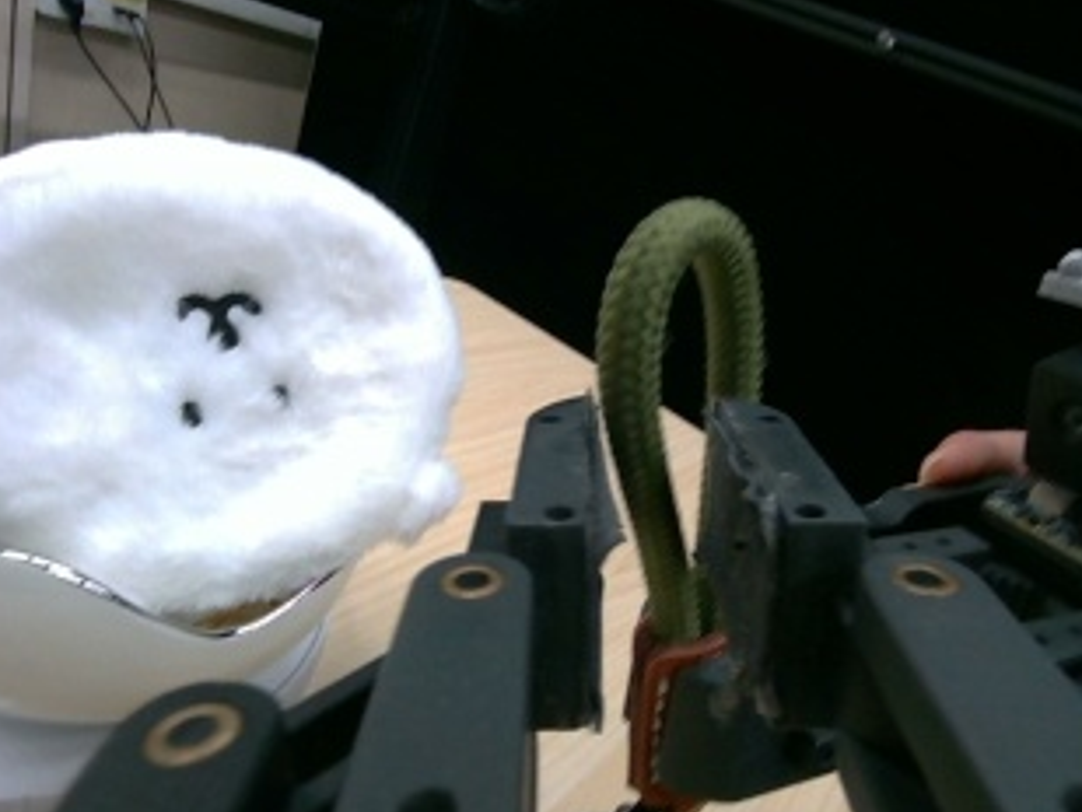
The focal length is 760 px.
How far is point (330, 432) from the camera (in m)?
0.229
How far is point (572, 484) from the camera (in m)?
0.085
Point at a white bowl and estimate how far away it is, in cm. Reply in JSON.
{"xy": [8, 628], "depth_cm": 16.6}
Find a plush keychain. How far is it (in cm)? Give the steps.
Location: (166, 348)
Endpoints: (166, 134), (166, 610)
Size in pixels = 610 − 134 = 476 px
Real size ≈ 12.2 cm
Distance from the camera = focal length × real size ÷ size in pixels = 760 × 12.2 ÷ 476 = 19.5 cm
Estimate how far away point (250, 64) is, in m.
1.519
